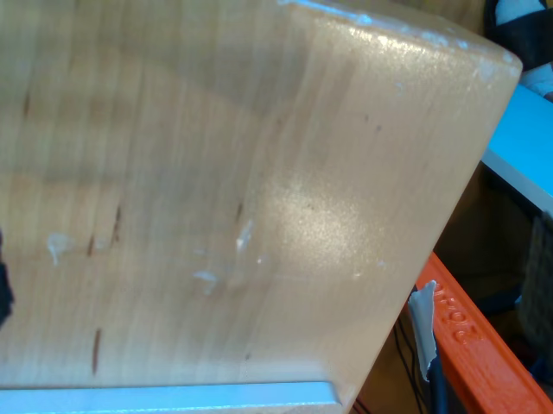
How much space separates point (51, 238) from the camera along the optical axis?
0.122 metres

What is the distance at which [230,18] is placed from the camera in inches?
4.18

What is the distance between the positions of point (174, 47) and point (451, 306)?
0.213 metres

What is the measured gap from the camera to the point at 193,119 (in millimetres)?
116

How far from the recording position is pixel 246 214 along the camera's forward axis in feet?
0.439

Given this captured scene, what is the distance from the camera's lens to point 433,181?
145mm

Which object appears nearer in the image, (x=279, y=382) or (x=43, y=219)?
(x=43, y=219)

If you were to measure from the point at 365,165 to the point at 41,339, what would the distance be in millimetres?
95

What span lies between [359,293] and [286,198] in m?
0.046

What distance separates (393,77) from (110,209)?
73mm

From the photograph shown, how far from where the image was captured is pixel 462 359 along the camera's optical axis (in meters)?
0.247

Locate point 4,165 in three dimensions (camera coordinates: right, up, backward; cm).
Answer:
(-5.8, 0.8, -11.0)

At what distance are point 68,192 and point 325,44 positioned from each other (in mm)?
65

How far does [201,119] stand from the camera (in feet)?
0.382

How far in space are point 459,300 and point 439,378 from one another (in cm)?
6.7

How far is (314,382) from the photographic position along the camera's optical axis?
180 millimetres

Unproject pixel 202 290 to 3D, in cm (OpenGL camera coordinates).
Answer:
(-2.2, -2.3, -14.4)

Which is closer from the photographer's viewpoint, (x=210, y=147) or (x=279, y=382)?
(x=210, y=147)

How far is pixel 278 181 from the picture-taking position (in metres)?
0.131

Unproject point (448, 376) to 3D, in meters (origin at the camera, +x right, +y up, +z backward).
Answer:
(0.078, -0.081, -0.250)
